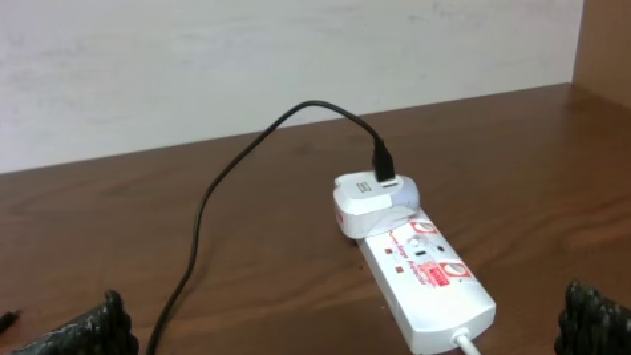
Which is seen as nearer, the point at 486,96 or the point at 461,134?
the point at 461,134

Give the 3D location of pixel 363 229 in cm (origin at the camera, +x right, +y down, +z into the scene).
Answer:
(3.9, 4.2, 35.1)

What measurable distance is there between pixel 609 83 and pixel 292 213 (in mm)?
530

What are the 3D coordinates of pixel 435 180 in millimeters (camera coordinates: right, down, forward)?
(131, 3, 464)

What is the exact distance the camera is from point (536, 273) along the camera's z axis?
328 mm

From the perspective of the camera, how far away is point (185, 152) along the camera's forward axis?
592mm

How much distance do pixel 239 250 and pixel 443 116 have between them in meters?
0.37

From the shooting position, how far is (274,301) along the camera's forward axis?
0.33 metres

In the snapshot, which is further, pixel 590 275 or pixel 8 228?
pixel 8 228

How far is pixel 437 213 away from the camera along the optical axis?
41.1 cm

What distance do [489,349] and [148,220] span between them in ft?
1.14

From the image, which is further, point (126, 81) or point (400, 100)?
point (400, 100)

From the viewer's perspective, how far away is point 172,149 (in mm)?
605

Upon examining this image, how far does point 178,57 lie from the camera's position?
0.56m

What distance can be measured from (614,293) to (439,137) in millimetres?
295

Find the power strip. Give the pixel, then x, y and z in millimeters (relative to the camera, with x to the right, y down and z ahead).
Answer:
(428,282), at (79, 73, 297)

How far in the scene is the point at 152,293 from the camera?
14.12 inches

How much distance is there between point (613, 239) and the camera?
351mm
